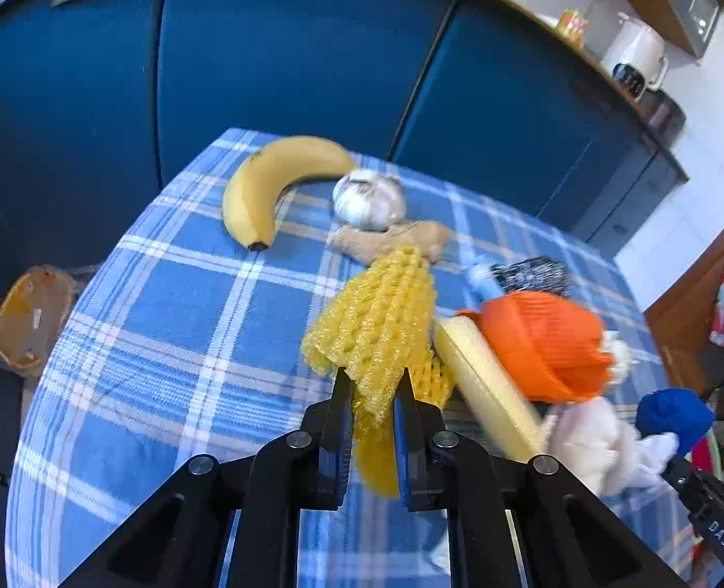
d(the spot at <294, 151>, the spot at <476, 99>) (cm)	38.1
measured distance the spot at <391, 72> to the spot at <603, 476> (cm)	49.9
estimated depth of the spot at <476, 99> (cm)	43.9
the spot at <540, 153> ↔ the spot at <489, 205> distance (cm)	39.5
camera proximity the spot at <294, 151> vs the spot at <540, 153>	spot at <294, 151>
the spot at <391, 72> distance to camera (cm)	38.0
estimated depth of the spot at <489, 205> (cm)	32.6
